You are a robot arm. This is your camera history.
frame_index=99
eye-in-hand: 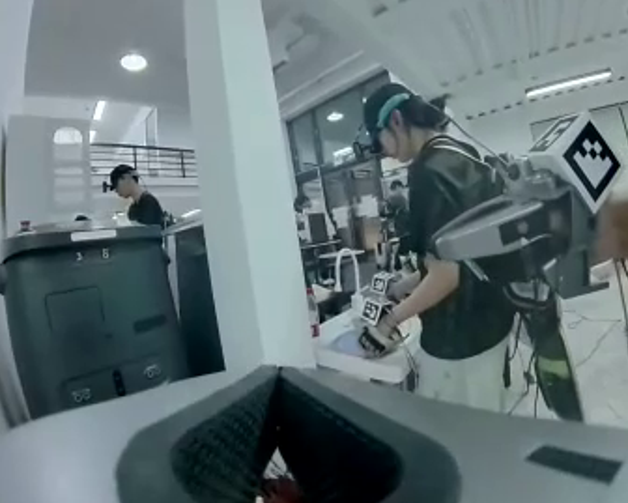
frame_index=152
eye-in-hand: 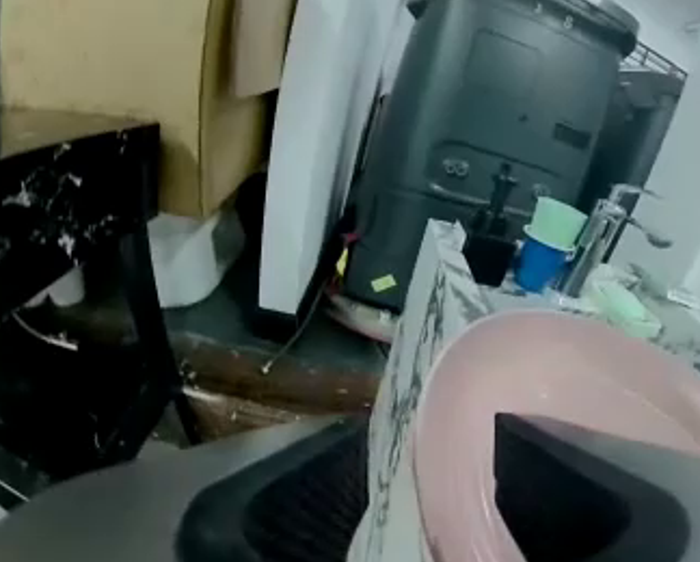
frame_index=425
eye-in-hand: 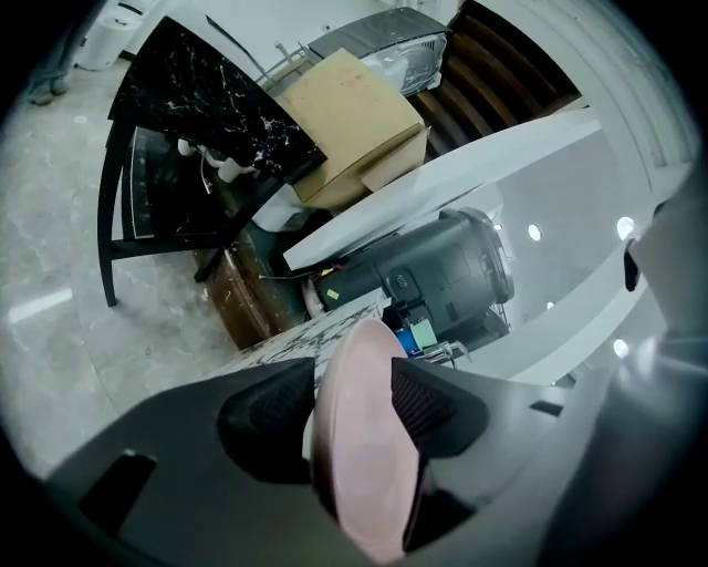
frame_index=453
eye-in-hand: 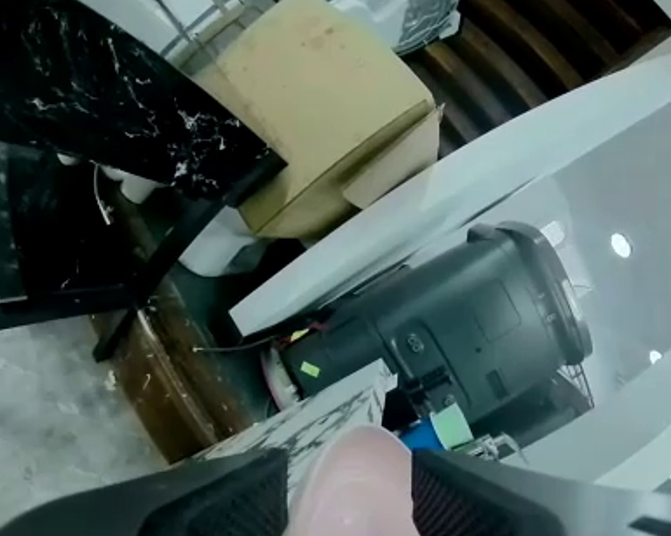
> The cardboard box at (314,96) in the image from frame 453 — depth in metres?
roughly 0.53 m
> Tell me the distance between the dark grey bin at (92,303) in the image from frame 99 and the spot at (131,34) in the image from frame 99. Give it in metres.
roughly 3.11 m
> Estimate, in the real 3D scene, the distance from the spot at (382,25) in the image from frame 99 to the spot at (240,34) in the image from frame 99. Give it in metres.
roughly 1.78 m
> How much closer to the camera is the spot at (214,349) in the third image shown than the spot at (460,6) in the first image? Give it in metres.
1.07 m
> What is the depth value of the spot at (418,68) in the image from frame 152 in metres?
roughly 0.63 m
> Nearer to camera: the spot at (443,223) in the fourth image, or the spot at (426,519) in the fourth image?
the spot at (426,519) in the fourth image
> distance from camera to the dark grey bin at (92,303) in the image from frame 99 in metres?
roughly 0.67 m
